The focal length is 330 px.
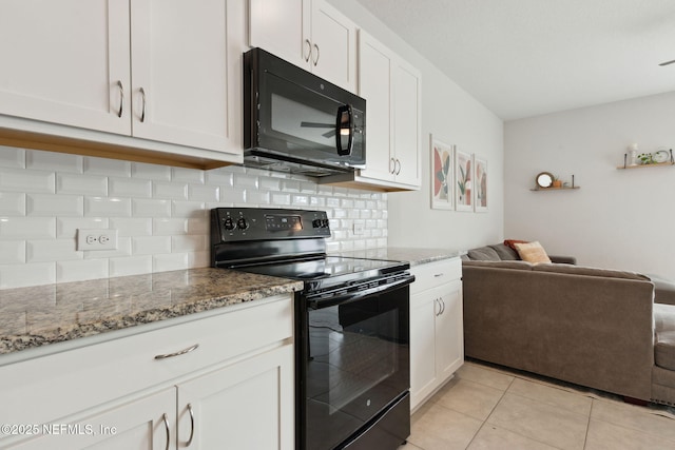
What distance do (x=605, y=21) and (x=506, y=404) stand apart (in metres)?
3.01

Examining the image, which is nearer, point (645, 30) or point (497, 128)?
point (645, 30)

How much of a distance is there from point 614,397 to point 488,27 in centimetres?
289

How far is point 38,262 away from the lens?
1.12m

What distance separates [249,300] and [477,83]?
391cm

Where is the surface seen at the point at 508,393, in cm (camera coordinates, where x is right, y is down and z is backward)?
(118, 116, -229)

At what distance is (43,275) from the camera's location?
113 centimetres

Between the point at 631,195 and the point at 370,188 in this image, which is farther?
the point at 631,195

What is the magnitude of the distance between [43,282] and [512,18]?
333 centimetres

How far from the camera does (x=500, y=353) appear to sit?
2635 millimetres

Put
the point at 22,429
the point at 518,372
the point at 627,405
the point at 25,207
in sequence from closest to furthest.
the point at 22,429 → the point at 25,207 → the point at 627,405 → the point at 518,372

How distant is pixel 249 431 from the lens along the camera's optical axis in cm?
105

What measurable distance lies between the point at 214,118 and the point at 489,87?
377cm

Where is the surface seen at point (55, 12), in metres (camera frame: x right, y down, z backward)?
(-0.79, -0.59, -0.93)

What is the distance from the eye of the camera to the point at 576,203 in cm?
474

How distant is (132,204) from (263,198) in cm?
64

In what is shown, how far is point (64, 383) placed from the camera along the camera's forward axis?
27.7 inches

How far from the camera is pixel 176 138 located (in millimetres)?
1187

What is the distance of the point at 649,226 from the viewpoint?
14.0 ft

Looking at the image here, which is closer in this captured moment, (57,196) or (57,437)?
(57,437)

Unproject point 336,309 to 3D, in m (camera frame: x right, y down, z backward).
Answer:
(0.00, 0.33, -1.31)

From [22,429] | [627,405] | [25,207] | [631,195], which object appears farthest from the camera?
[631,195]

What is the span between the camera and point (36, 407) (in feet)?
2.19
